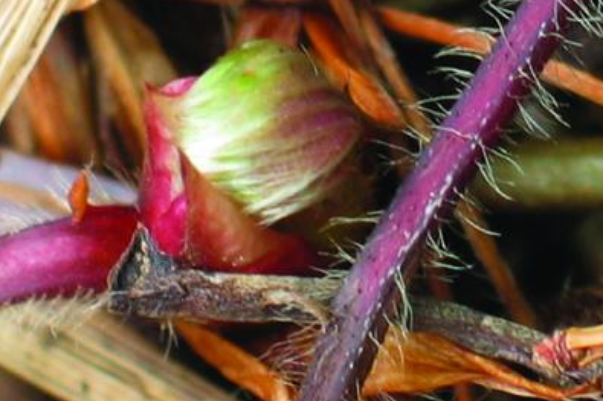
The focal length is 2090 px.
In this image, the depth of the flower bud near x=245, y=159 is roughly 100 millimetres.
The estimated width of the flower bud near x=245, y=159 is 10 millimetres.
